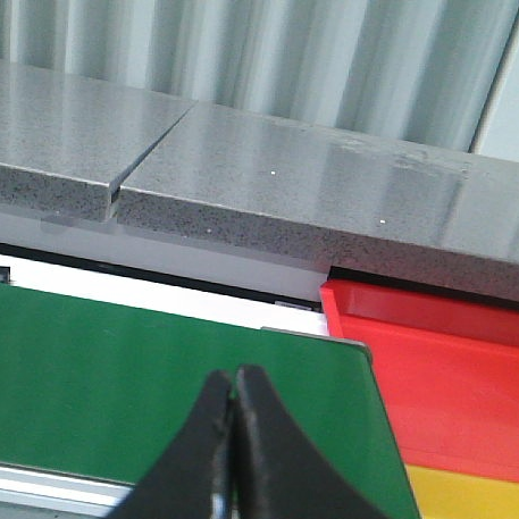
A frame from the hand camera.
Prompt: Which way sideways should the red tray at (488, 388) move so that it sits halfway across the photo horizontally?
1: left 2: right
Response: 1: left

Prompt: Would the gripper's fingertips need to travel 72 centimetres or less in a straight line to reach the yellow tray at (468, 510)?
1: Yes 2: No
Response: 1: Yes

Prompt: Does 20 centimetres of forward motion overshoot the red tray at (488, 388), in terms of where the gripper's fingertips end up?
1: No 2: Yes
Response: 1: No

